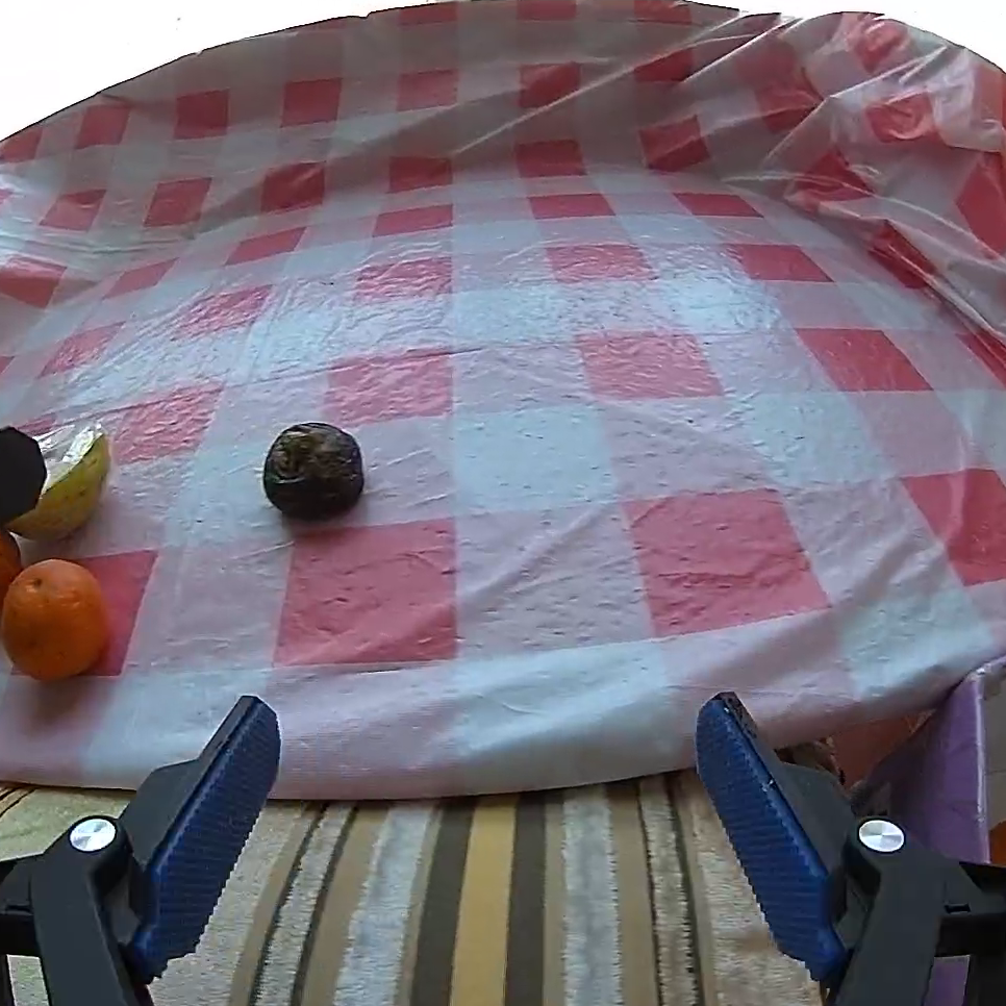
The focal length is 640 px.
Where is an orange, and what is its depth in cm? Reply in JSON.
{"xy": [53, 627], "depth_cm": 16.4}
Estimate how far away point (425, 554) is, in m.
0.205
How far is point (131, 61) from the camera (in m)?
0.479
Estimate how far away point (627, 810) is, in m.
0.152
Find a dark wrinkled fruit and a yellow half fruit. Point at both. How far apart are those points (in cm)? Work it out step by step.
Dark wrinkled fruit: at (313, 467), depth ≈ 21.0 cm
Yellow half fruit: at (76, 453), depth ≈ 21.5 cm
Difference across the image ≈ 10.4 cm
Depth difference = 21.5 - 21.0 = 0.5 cm
Distance = sqrt(difference across the image^2 + depth difference^2) = sqrt(10.4^2 + 0.5^2) = 10.4 cm
